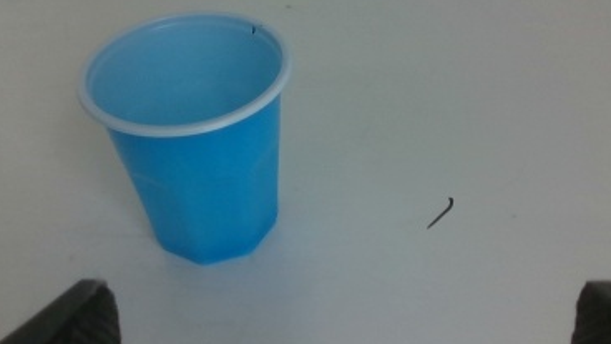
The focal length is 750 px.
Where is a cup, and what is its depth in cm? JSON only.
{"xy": [185, 78], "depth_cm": 29.5}
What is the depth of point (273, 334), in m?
0.270
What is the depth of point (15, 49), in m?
0.425
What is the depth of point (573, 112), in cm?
35.7
